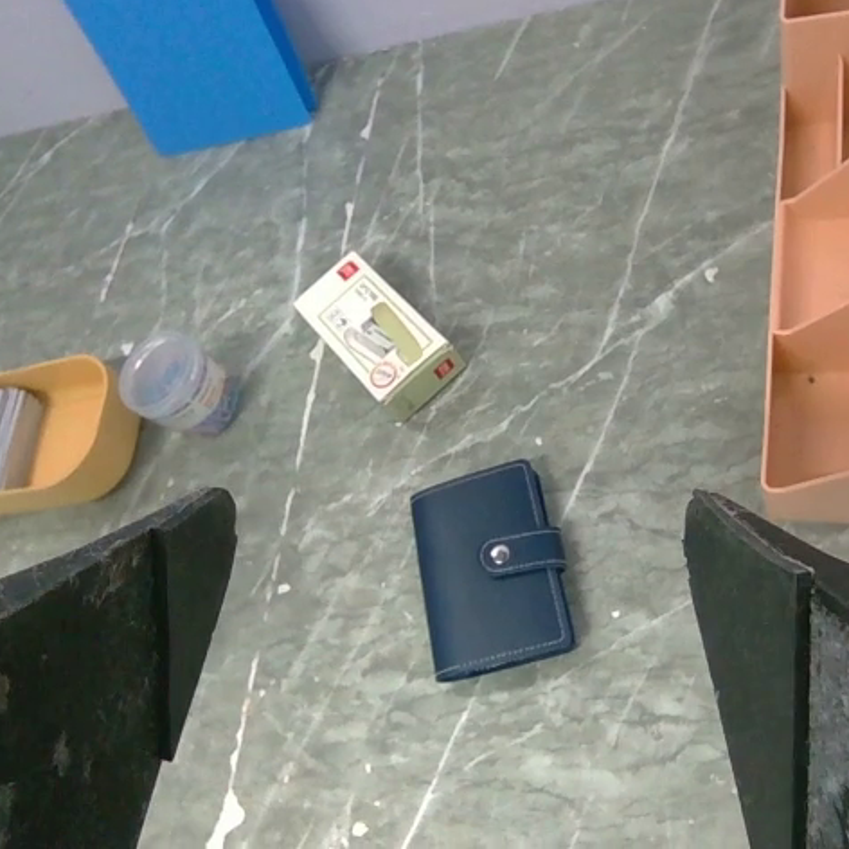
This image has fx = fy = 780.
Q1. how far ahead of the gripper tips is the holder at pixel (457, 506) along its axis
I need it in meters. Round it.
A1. 0.16

